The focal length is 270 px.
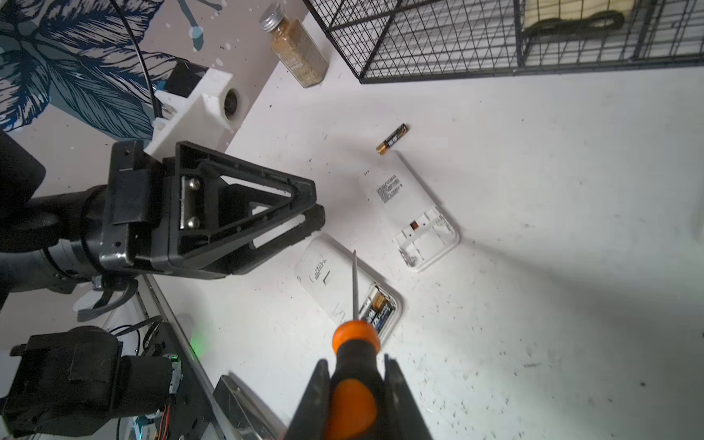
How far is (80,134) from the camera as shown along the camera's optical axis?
473 mm

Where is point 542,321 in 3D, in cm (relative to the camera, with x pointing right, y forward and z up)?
(13.3, 18.4, -6.7)

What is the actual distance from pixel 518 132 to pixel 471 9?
0.191m

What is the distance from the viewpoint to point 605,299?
171 millimetres

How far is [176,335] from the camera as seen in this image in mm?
415

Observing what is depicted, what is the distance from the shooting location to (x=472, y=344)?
7.96 inches

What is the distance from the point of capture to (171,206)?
142 mm

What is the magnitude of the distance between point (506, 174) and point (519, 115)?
61 mm

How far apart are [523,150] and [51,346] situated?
19.07 inches

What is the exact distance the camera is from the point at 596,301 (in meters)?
0.173

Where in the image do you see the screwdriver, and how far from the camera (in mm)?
(356, 336), 101 mm

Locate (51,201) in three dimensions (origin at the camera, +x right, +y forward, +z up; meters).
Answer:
(-0.184, 0.168, 0.011)

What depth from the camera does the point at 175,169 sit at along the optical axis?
0.147 metres

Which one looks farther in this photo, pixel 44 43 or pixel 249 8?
pixel 249 8

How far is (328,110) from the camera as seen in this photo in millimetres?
426

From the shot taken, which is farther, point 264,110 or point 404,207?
point 264,110

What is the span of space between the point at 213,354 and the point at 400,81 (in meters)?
0.419

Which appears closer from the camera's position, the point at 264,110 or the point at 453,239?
the point at 453,239
